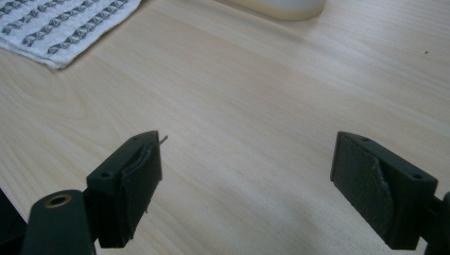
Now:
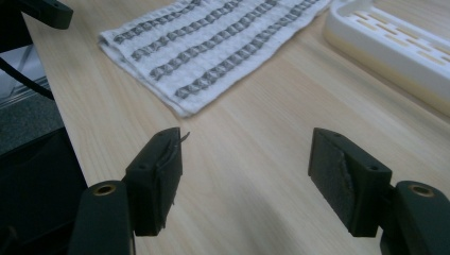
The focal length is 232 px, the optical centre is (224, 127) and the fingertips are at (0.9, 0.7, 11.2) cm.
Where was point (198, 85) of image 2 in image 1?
[70, 42]
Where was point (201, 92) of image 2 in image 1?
[71, 46]
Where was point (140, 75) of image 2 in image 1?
[14, 46]
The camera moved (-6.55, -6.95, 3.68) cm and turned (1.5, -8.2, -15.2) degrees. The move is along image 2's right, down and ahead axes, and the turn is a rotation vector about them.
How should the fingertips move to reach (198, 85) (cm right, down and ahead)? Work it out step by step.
In image 1: (70, 42)
Lens distortion: small
Corrected for the turn = (70, 42) rotated by (-1.5, 8.2, 15.2) degrees = (139, 24)
Shift in y = 24 - 85 = -61 px
Pixels from centre = 24 - 127 = -103 px
Depth = (focal length · move down - pixels from centre · move ahead) / shift = (232 · (-6.95) - (-103) · 3.68) / (-61) = (-1612.4 - (-379.04)) / (-61) = -1233.36 / (-61) = 20.2 cm
Right of the camera = (x - centre x) · depth / focal length = (198 - 224) · 20.2 / 232 = -2.3 cm
Down from the camera = (y - centre y) · depth / focal length = (85 - 127) · 20.2 / 232 = -3.7 cm
Offset = (right, down, depth) - fingertips = (-2.3, -3.7, 20.2) - (0.9, 0.7, 11.2) = (-3.2, -4.4, 9.0) cm
Between the fingers? no
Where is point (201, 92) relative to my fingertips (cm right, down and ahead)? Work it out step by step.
In image 1: (71, 46)
Lens distortion: small
Corrected for the turn = (71, 46) rotated by (-1.5, 8.2, 15.2) degrees = (139, 28)
Shift in y = 28 - 92 = -64 px
Pixels from centre = 28 - 127 = -99 px
Depth = (focal length · move down - pixels from centre · move ahead) / shift = (232 · (-6.95) - (-99) · 3.68) / (-64) = (-1612.4 - (-364.32)) / (-64) = -1248.08 / (-64) = 19.5 cm
Right of the camera = (x - centre x) · depth / focal length = (201 - 224) · 19.5 / 232 = -1.9 cm
Down from the camera = (y - centre y) · depth / focal length = (92 - 127) · 19.5 / 232 = -2.9 cm
Offset = (right, down, depth) - fingertips = (-1.9, -2.9, 19.5) - (0.9, 0.7, 11.2) = (-2.8, -3.6, 8.3) cm
Between the fingers? no
